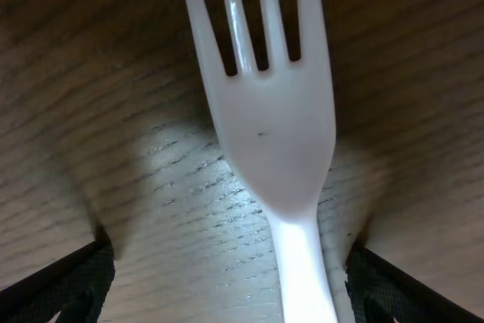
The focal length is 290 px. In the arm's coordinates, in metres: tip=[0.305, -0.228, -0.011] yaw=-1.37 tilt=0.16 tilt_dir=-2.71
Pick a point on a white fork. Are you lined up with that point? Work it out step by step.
White fork: at (271, 104)
Spot straight below the gripper: (226, 263)
Gap right in the picture: about 0.009 m
Gap up in the picture: about 0.057 m
Picture right, in the arm's axes = (cos(yaw), sin(yaw)) = (cos(-1.37), sin(-1.37)) = (0.199, -0.980)
Picture up, in the arm's axes = (-sin(yaw), cos(yaw)) = (0.980, 0.199)
Move = gap right * picture right + gap up * picture up = 0.009 * (0.199, -0.980) + 0.057 * (0.980, 0.199) = (0.058, 0.003) m
New position = tip + move = (0.305, -0.228) + (0.058, 0.003) = (0.363, -0.225) m
Length of the move = sqrt(0.058^2 + 0.003^2) = 0.058 m
Lined up (within 0.02 m)? 0.058 >= 0.02, so no
